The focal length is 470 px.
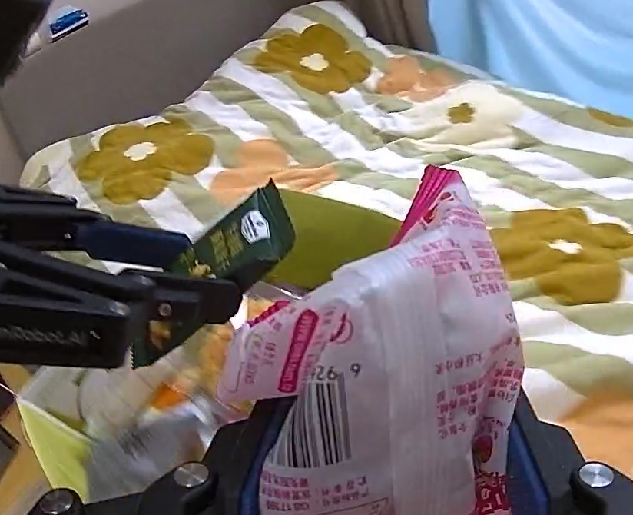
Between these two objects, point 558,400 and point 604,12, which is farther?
point 604,12

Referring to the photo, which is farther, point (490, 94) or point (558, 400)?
point (490, 94)

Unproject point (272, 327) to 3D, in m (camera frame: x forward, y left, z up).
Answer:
(0.099, 0.009, -0.014)

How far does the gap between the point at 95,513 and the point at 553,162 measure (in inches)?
39.91

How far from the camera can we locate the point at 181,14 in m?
1.294

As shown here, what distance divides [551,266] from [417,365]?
0.700m

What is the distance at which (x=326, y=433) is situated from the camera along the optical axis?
0.093 m

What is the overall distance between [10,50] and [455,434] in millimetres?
164

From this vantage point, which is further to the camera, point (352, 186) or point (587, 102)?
point (587, 102)

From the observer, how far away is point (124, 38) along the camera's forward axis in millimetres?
1206

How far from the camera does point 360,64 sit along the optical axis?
1277mm

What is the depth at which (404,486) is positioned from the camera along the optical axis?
0.313 ft

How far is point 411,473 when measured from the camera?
95 mm

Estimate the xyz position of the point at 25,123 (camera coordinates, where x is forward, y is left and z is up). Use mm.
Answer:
(1090, 812, 361)

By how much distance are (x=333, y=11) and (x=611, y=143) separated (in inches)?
37.42

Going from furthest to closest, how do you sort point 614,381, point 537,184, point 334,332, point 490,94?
point 490,94 → point 537,184 → point 614,381 → point 334,332

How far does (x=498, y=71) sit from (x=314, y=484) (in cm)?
160.1

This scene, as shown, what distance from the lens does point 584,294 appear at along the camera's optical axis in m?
0.643

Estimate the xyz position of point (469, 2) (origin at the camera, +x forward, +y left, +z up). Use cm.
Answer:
(134.6, -47.7, 84.7)

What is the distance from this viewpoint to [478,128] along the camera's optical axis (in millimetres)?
1005

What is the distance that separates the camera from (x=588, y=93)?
122.0 centimetres

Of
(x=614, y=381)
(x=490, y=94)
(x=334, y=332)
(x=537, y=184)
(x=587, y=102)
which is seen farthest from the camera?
(x=587, y=102)

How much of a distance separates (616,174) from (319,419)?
38.53 inches
